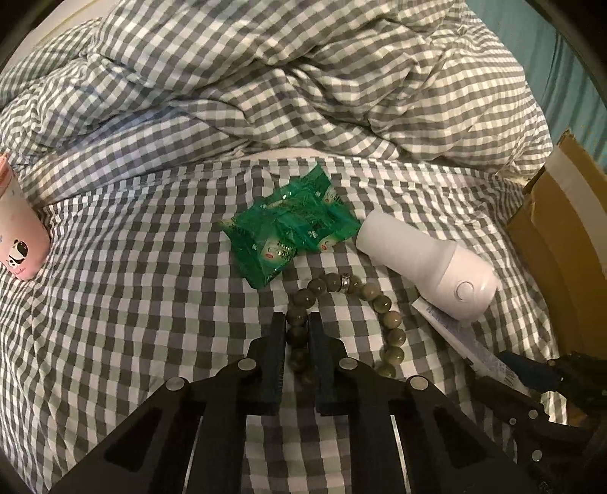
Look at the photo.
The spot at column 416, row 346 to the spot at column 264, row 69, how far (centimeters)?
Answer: Approximately 27 cm.
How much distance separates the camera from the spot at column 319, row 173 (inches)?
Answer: Roughly 6 in.
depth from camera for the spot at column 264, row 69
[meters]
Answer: Estimated at 0.17 m.
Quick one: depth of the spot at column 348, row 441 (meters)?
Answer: It's 0.09 m away.
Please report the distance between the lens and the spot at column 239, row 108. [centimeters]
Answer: I'd estimate 19 cm.
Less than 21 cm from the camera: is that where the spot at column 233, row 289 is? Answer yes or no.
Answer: yes
